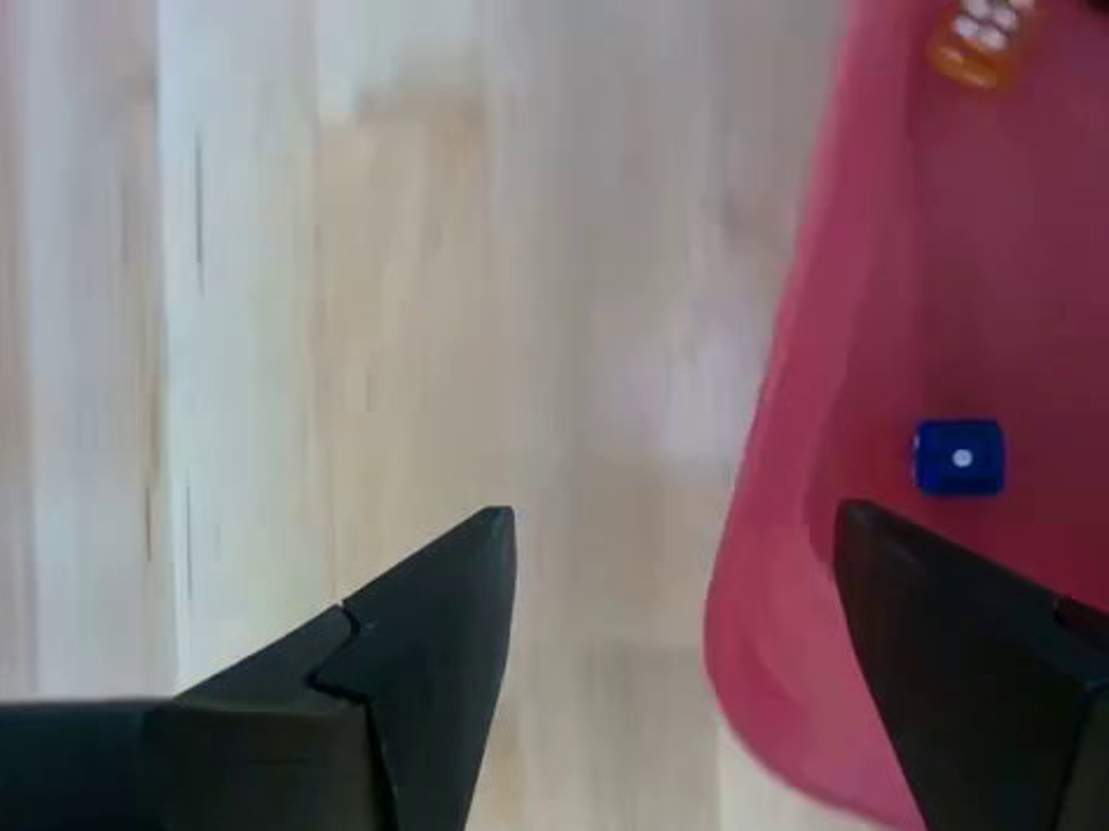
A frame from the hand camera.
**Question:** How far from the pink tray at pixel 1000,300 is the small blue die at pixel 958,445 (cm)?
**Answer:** roughly 2.8 cm

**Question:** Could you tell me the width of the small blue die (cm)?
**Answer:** roughly 1.5 cm

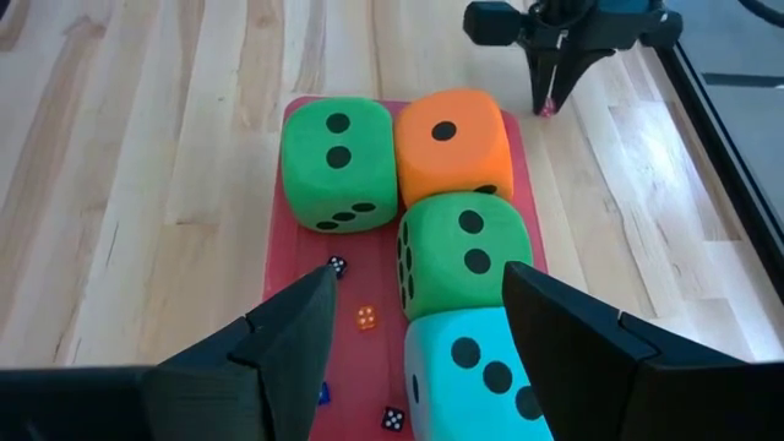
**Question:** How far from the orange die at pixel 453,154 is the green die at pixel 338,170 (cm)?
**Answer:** roughly 7.9 cm

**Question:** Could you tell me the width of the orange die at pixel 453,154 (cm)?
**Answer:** roughly 7.8 cm

